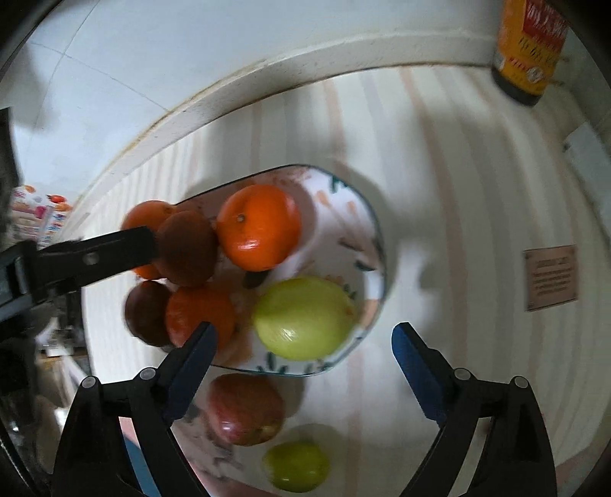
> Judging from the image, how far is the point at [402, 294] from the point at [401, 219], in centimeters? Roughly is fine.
6 cm
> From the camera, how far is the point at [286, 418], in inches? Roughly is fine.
7 in
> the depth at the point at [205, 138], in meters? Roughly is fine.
0.25 m
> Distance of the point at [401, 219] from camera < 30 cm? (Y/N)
Y
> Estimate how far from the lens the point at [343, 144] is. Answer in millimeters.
185 mm
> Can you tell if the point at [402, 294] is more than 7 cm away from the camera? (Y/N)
Y
